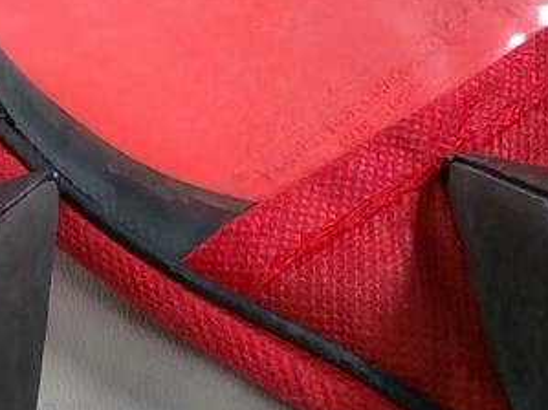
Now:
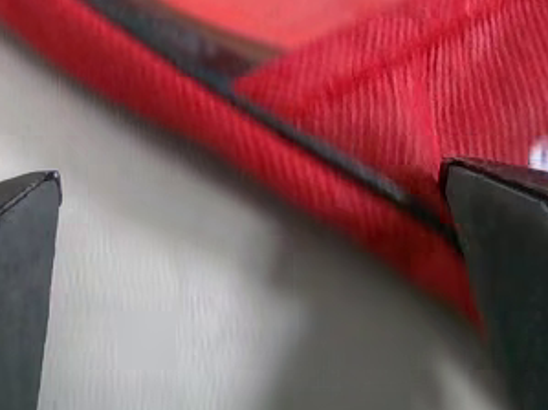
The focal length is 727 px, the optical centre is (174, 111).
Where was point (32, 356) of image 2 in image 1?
on the gripper
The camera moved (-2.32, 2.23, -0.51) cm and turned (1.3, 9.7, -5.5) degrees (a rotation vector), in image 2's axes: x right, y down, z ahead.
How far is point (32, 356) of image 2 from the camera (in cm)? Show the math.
Same point in image 1: it moves with the camera, so can't triangulate
Depth ≈ 8.3 cm
